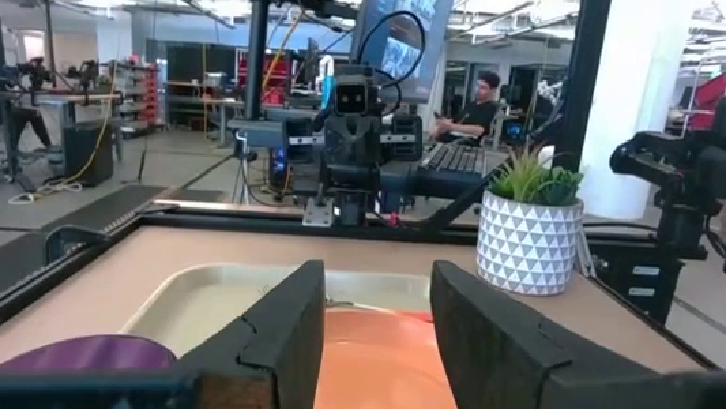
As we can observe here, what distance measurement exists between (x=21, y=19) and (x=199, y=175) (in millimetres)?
3255

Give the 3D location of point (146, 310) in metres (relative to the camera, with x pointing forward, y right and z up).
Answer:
(0.423, -0.214, -0.104)

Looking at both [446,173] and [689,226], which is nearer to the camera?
[689,226]

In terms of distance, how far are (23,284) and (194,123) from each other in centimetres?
671.4

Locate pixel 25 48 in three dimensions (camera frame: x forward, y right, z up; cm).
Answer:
(539.1, -437.0, 201.7)

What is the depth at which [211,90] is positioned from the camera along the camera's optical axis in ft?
21.453

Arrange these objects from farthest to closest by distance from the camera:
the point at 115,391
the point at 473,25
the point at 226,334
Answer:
the point at 473,25 > the point at 226,334 > the point at 115,391

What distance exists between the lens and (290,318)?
7.3 cm

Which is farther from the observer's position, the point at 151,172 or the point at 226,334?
the point at 151,172

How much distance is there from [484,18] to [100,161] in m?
4.932

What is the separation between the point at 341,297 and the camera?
1.814 ft

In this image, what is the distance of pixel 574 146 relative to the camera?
77.7cm

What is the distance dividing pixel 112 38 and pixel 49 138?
70.18 inches

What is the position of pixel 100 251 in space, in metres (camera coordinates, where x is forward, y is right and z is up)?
(0.626, -0.388, -0.069)

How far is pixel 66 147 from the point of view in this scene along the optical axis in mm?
4578

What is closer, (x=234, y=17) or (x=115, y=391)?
(x=115, y=391)

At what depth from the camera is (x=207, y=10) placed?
242.21 inches

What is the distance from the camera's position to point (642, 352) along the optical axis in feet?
1.665

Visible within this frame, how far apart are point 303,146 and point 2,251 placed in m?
3.142

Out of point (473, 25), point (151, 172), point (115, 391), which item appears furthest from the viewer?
point (473, 25)

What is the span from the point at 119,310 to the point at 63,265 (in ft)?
0.430

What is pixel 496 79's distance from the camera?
5736mm

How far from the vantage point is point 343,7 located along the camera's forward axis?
1.403m
